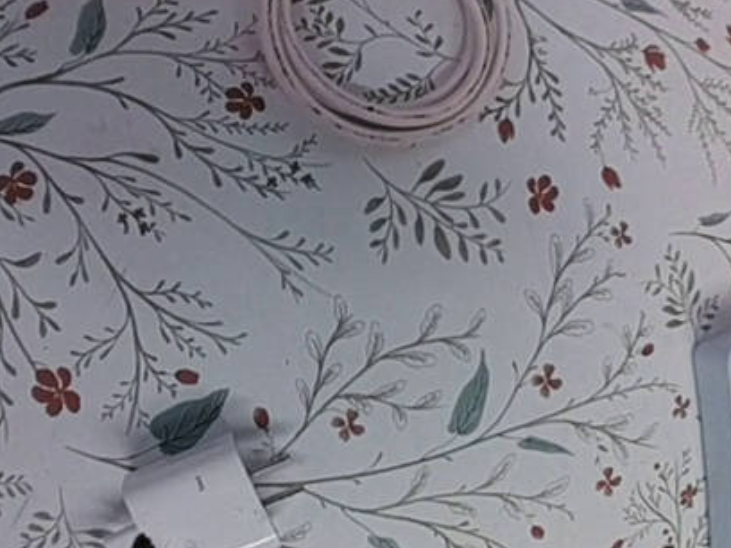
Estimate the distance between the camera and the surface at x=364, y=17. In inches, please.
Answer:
9.1
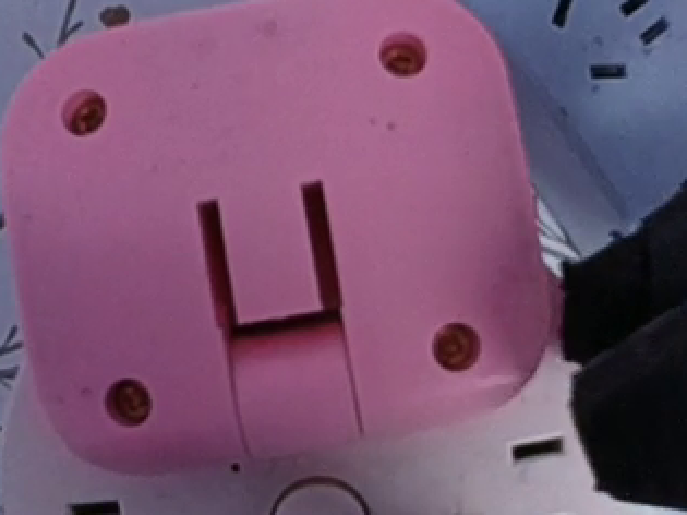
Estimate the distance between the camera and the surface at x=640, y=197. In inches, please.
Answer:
4.8
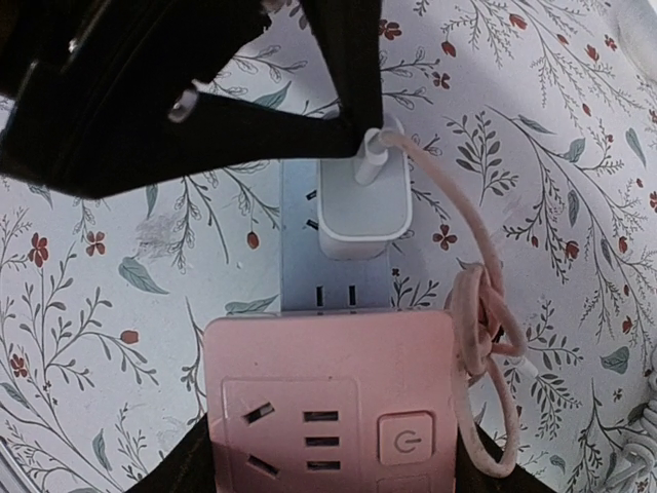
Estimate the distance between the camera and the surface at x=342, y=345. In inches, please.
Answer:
2.9
